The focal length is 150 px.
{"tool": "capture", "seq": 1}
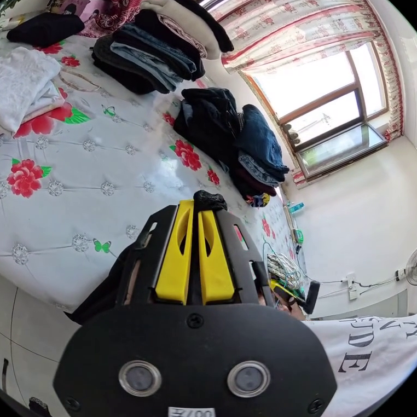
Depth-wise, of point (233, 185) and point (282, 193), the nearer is point (233, 185).
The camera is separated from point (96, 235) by 26 centimeters.
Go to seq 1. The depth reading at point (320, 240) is 188 centimeters.
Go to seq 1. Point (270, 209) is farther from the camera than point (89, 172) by 108 centimeters.
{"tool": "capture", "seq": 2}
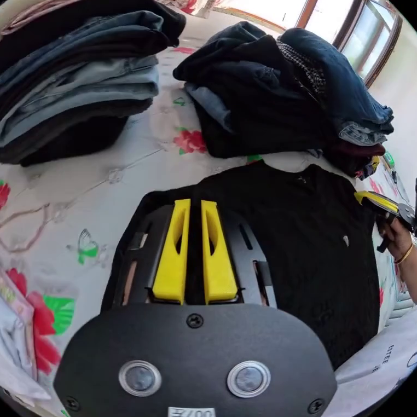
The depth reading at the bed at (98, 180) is 23 centimeters.
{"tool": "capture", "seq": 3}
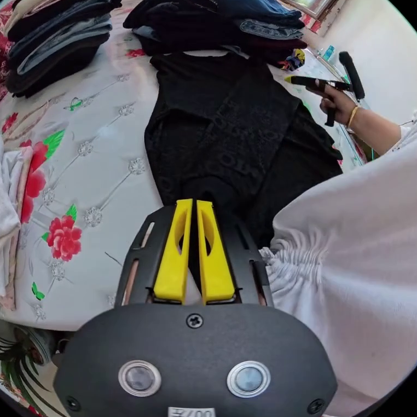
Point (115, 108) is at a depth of 26 centimeters.
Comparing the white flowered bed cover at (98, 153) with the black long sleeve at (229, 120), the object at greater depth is the black long sleeve.
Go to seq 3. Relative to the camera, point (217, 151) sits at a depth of 30 centimeters.
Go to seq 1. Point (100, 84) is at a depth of 34 centimeters.
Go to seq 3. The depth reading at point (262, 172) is 32 centimeters.
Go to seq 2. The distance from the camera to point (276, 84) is 20 centimeters.
